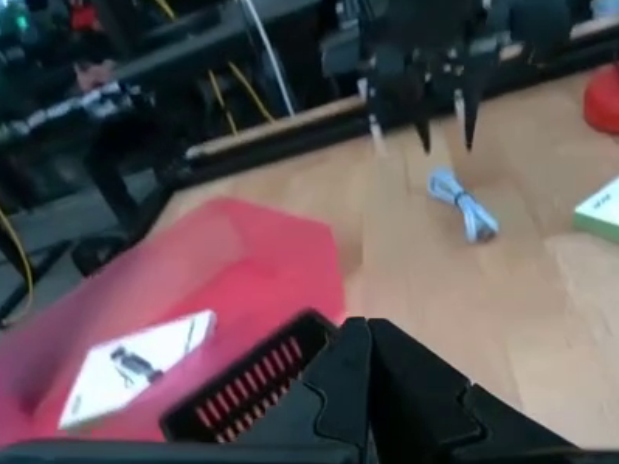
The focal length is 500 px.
**Question:** Which is at less depth: point <391, 278> or point <0, 322>?
Options: point <0, 322> | point <391, 278>
**Answer:** point <391, 278>

**Question:** Range to point <230, 126>?
Options: 270.6 cm | 123.4 cm
**Answer:** 270.6 cm

**Question:** Tell me the distance from the viewpoint to point <362, 250>.
Options: 45.1 cm | 78.2 cm
**Answer:** 45.1 cm

**Question:** whether point <205, 258> is farther from the viewer than point <50, 27>
Options: No | Yes
**Answer:** No

**Question:** depth from camera for point <323, 28>
Options: 95.8 cm | 45.9 cm | 199.8 cm
**Answer:** 95.8 cm

**Question:** How far apart are point <391, 278> and point <323, 28> in real space, point to point?
Options: 35.0 cm | 69.7 cm | 8.8 cm | 17.6 cm
**Answer:** 69.7 cm

